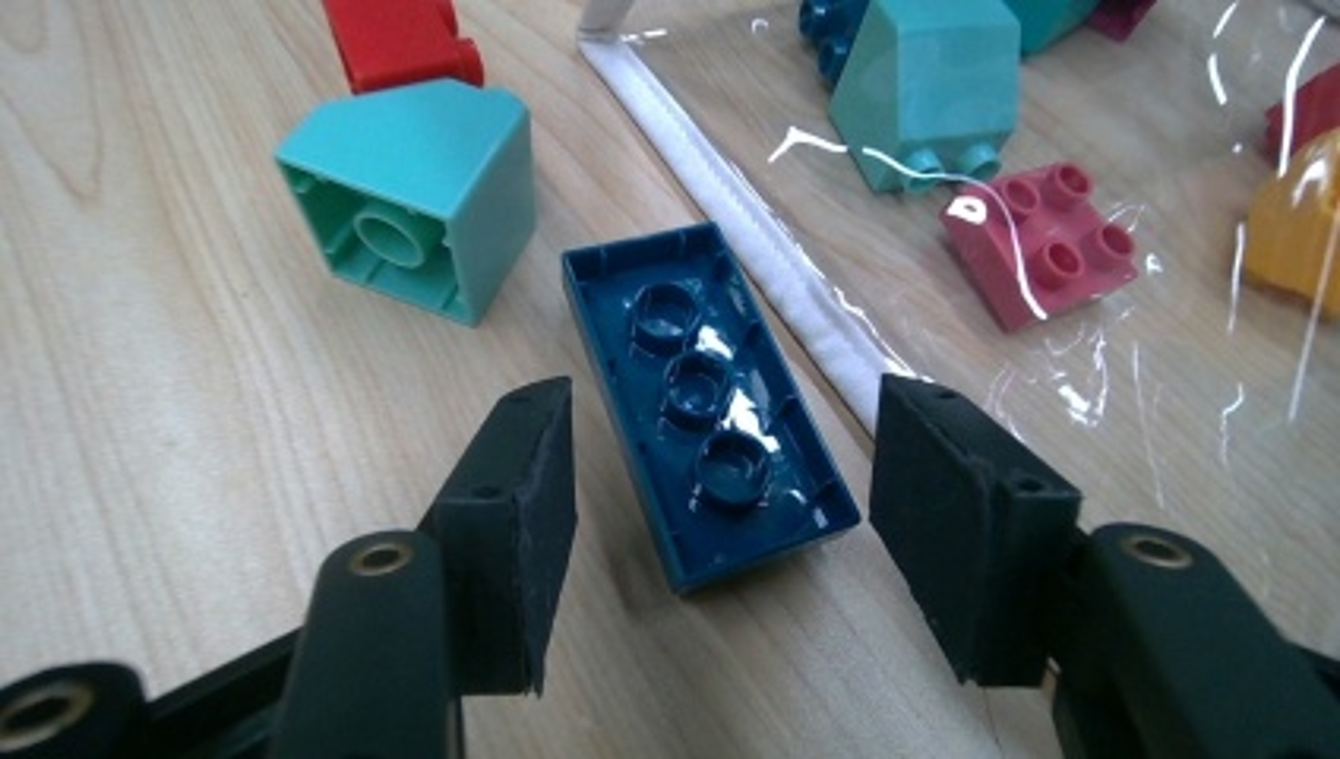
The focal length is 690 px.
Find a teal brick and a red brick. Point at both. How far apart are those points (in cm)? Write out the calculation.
Teal brick: pixel (415, 197), depth: about 10.8 cm
Red brick: pixel (396, 39), depth: about 12.5 cm
Offset in the image plane: about 3.5 cm
Depth offset = 12.5 - 10.8 = 1.7 cm
Total distance = sqrt(offset in the image plane^2 + depth offset^2) = sqrt(3.5^2 + 1.7^2) = 3.9 cm
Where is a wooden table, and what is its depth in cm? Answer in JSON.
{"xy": [175, 412], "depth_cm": 11.8}
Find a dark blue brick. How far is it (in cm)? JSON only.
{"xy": [709, 428], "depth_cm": 11.9}
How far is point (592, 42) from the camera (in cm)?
17.2
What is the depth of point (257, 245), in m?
0.14
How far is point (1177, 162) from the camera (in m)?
0.18
